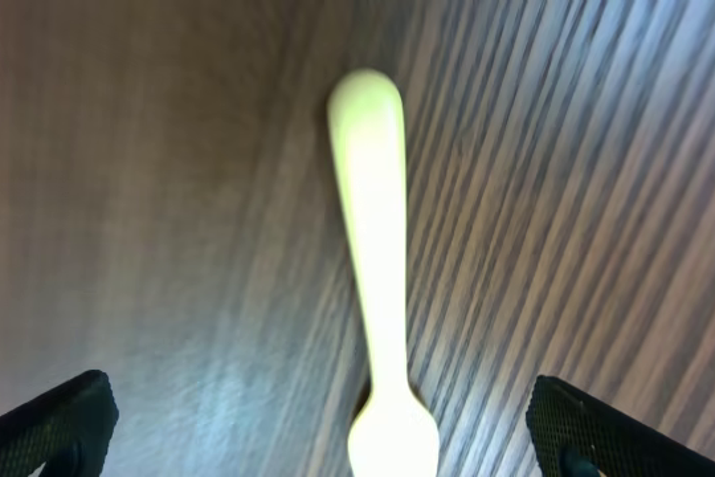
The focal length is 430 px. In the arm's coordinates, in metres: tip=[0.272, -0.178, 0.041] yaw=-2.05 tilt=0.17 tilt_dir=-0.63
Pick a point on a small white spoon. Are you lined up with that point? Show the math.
Small white spoon: at (393, 437)
Where the gripper would land: (316, 298)
Gap right in the picture ≈ 0.029 m
Gap up in the picture ≈ -0.054 m
Picture right, in the arm's axes = (cos(yaw), sin(yaw)) = (cos(-2.05), sin(-2.05)) = (-0.461, -0.887)
Picture up, in the arm's axes = (-sin(yaw), cos(yaw)) = (0.887, -0.461)
Move = gap right × picture right + gap up × picture up = 0.029 × (-0.461, -0.887) + (-0.054) × (0.887, -0.461) = (-0.061, -0.001) m
Target = tip + move = (0.272, -0.178) + (-0.061, -0.001) = (0.211, -0.179) m
Length of the move = √((-0.061)² + (-0.001)²) = 0.061 m
Lined up (within 0.02 m)? 0.061 ≥ 0.02, so no
